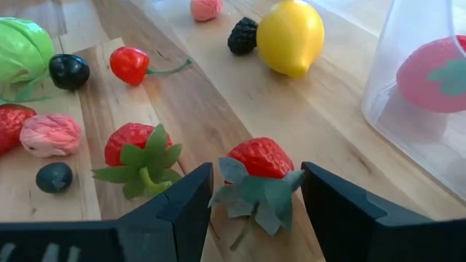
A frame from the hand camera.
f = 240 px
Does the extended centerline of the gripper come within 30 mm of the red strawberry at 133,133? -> No
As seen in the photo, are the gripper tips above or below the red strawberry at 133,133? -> Below
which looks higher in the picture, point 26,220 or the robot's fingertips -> The robot's fingertips
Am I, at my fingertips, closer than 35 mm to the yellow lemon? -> No
